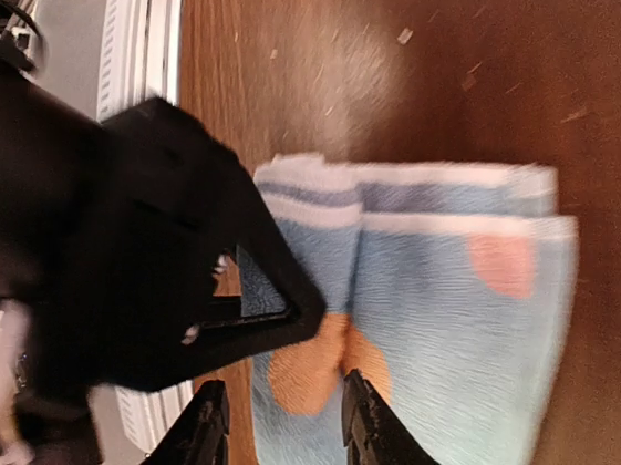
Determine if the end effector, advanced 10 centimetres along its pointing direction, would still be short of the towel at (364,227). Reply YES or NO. NO.
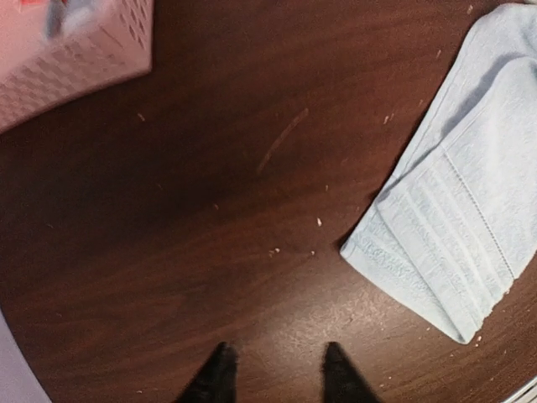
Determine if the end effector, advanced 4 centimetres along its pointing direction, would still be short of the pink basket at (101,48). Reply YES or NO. YES.
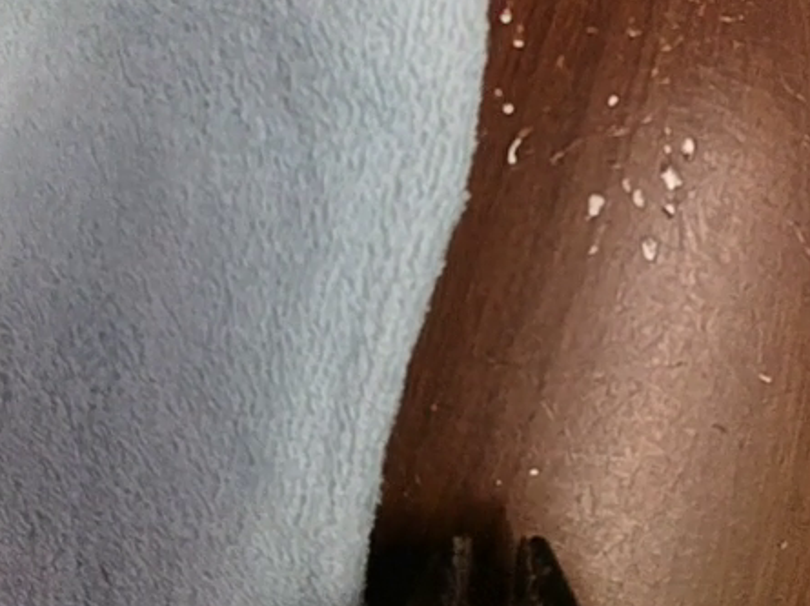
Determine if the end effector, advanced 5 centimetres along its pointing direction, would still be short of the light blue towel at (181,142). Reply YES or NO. NO.
